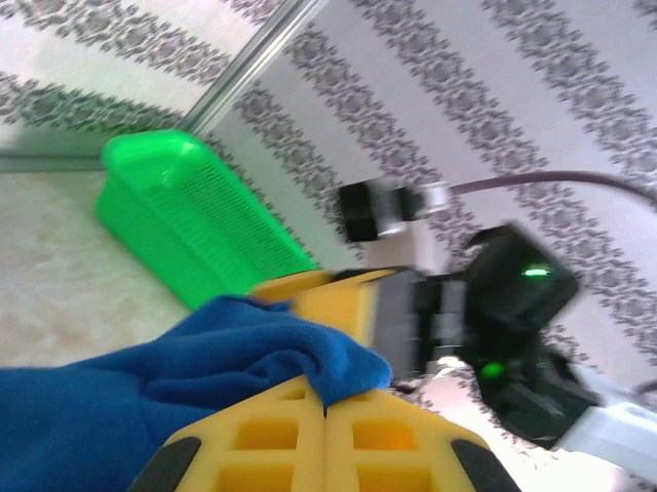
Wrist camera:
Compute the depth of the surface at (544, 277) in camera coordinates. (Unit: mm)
269 millimeters
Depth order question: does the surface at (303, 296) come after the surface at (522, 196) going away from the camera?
nope
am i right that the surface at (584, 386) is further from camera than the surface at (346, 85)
nope
